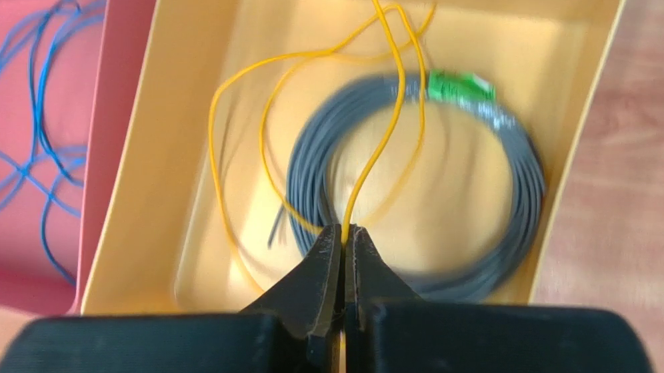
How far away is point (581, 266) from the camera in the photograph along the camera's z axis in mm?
184

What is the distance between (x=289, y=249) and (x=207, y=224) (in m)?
0.052

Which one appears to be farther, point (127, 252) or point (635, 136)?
point (127, 252)

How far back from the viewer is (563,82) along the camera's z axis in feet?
0.618

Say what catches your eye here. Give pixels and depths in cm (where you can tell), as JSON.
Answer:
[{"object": "thin yellow cable", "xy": [402, 86]}, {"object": "grey coiled cable", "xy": [519, 191]}, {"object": "yellow bin", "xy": [151, 151], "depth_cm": 20.8}]

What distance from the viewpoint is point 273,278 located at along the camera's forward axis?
0.752 ft

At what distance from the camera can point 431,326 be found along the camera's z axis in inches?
1.31

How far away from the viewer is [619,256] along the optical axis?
17.9cm

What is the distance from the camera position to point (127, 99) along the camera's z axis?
215 mm

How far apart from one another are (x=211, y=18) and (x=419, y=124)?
12.1cm

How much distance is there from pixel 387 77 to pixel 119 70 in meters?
0.131

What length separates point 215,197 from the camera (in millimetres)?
244

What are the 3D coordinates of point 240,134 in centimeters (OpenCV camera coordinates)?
(-5.1, -2.9, 24.1)

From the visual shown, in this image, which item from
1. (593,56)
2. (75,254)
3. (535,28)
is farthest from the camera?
(75,254)

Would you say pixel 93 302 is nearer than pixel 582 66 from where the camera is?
No

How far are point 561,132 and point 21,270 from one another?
1.097 feet

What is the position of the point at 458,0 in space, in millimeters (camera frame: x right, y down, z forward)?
(59, -86, 199)

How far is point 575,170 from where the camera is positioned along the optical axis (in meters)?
0.187
